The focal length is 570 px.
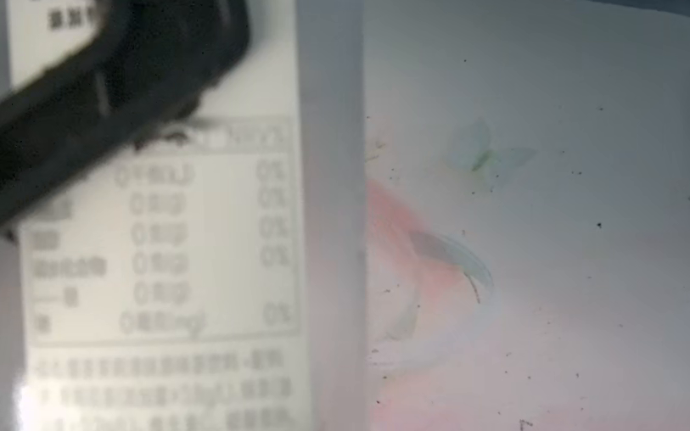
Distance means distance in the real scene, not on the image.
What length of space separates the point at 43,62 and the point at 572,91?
380mm

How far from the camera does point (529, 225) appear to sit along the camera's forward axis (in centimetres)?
36.8

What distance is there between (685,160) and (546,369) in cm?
13.1

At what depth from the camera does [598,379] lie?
330 millimetres

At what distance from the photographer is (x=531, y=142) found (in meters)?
0.388

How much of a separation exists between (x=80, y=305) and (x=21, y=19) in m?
0.030

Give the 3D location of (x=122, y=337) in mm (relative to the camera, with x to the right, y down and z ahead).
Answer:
(-25, 13, 59)

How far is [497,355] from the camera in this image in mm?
340

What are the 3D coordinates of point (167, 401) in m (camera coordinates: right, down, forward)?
(-0.020, 0.019, 0.060)

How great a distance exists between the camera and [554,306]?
0.347m

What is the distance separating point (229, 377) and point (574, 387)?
0.301 m

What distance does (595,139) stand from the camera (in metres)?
0.383

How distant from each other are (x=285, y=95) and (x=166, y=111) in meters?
0.015

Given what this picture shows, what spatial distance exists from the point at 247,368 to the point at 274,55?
3.3 cm

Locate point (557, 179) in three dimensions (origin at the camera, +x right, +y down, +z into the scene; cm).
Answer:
(11.3, -1.8, 37.6)

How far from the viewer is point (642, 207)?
363mm

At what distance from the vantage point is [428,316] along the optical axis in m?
0.355

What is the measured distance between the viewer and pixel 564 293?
350mm
